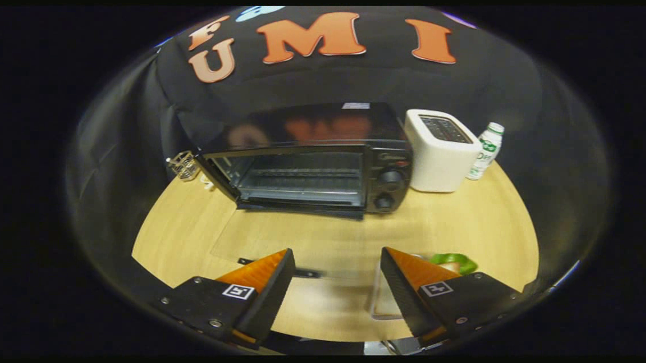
closer to viewer point x=341, y=314 vs point x=327, y=224 = point x=341, y=314
point x=327, y=224 to the desk at x=332, y=232 straight line = 2.2 cm
measured depth of the desk at x=332, y=232 = 34.0 cm
distance from camera to point x=362, y=218 = 34.2 cm
front-most of point x=184, y=172, point x=294, y=176 = point x=294, y=176
Euclidean point x=184, y=172–point x=213, y=198 = 27.4 cm
sensor-to-point x=213, y=198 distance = 49.2 cm
